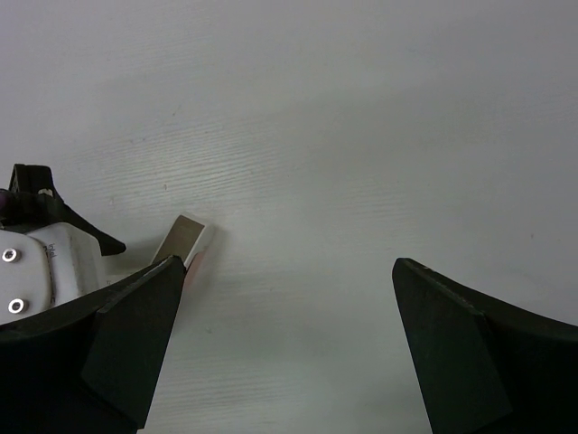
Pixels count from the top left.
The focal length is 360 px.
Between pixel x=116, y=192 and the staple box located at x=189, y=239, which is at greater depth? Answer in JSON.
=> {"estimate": "pixel x=116, y=192"}
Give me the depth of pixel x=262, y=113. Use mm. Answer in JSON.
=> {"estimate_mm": 312}
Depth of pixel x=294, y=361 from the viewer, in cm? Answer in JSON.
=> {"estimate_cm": 28.6}
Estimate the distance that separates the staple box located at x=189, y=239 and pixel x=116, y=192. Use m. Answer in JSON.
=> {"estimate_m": 0.101}
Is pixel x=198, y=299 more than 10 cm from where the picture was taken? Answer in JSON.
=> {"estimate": true}
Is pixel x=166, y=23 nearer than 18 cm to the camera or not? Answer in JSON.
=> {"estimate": false}
